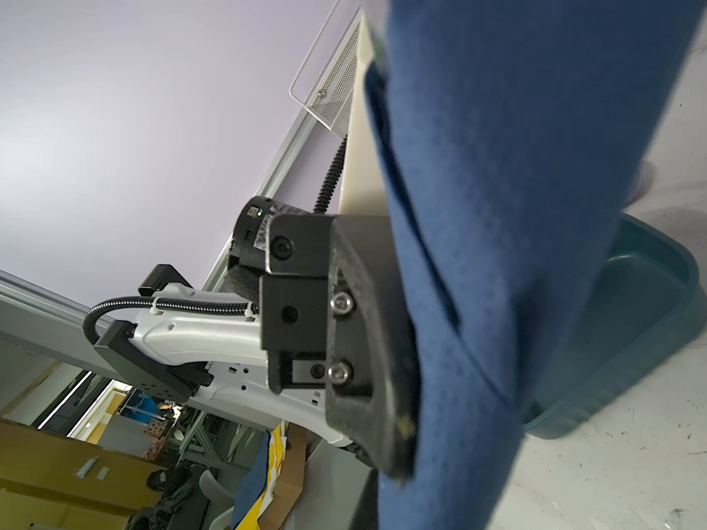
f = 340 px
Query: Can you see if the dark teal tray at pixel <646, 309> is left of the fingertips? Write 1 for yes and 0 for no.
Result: 0
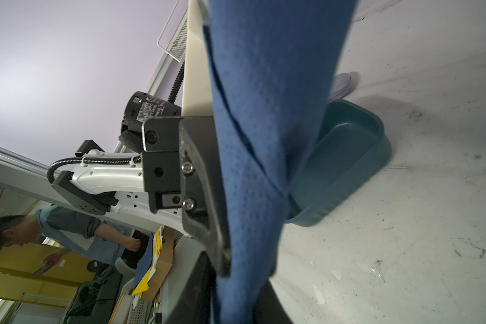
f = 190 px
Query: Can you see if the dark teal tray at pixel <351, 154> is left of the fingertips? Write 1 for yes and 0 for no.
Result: 0
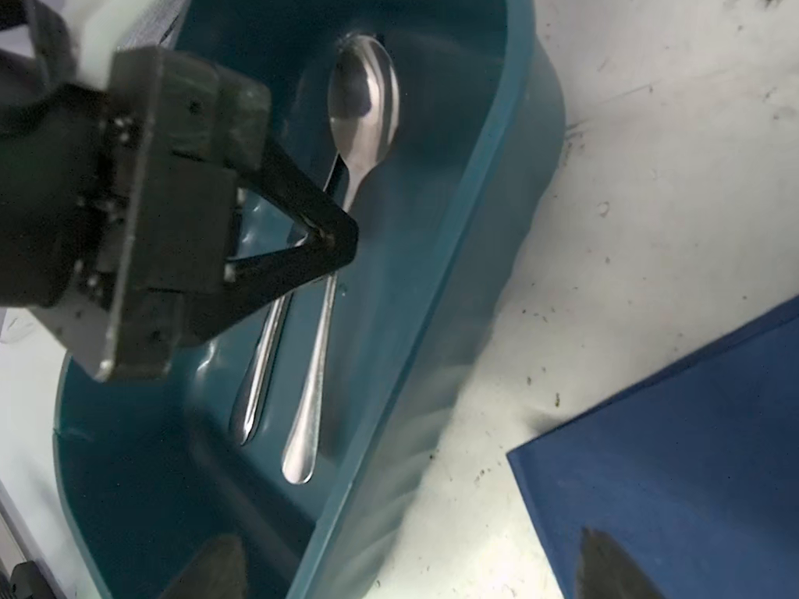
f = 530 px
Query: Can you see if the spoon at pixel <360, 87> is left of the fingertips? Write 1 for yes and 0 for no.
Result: 1
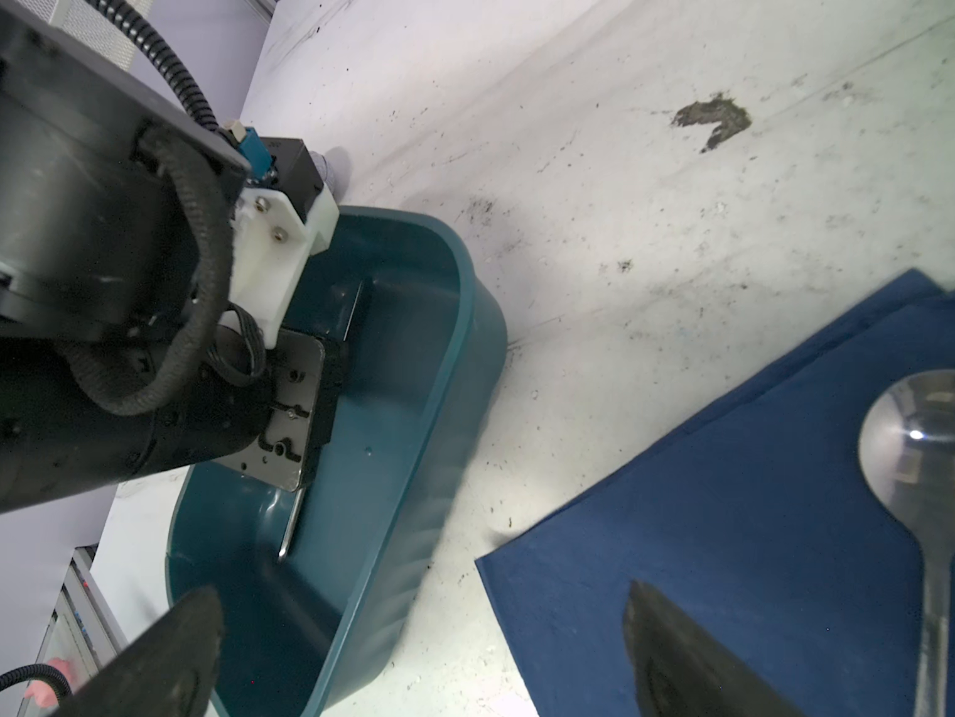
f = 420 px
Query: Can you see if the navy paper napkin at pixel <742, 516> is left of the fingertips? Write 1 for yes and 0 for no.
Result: 0
